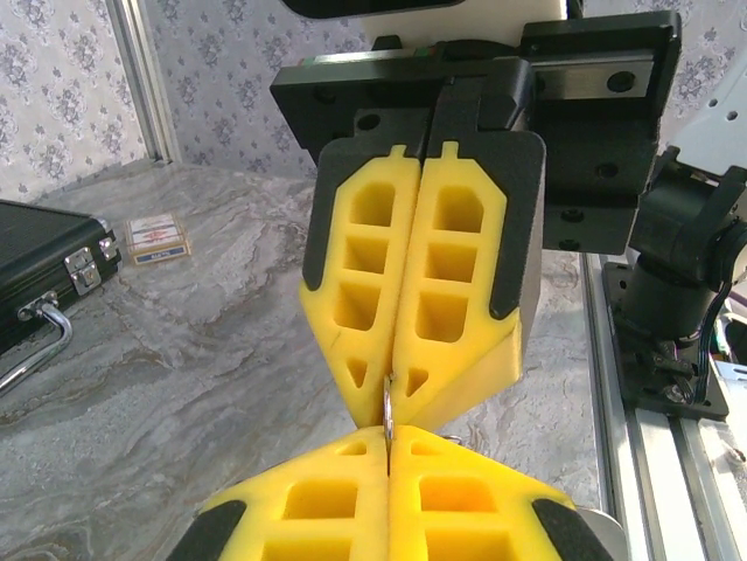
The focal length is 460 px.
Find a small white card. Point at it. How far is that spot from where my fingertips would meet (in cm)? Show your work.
Where the fingertips would meet: at (385, 453), depth ≈ 9.3 cm
Small white card: at (155, 235), depth ≈ 50.9 cm
Ahead = object depth - fingertip depth = 50.9 - 9.3 = 41.6 cm
Right of the fingertips ≈ -25.1 cm
Down from the fingertips ≈ -8.6 cm
Straight-line distance = sqrt(ahead^2 + right^2 + down^2) = sqrt(41.6^2 + (-25.1)^2 + (-8.6)^2) = 49.3 cm
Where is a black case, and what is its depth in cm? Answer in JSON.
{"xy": [35, 251], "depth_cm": 39.1}
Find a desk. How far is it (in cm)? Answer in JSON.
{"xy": [234, 351], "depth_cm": 38.3}
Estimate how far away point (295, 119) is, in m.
0.133
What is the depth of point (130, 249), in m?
0.485
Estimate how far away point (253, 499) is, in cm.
6.5
